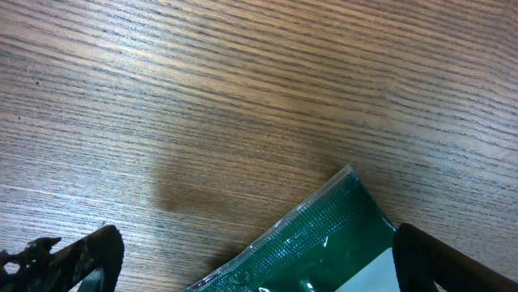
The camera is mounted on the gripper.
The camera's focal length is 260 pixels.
Question: Would you say the package is left or right of the gripper?
Answer: Right.

Question: Say the depth of the package. Measure in inches. Round it.
Answer: 5 in.

Question: wrist view, fingers at the package, up or down?
Answer: Down.

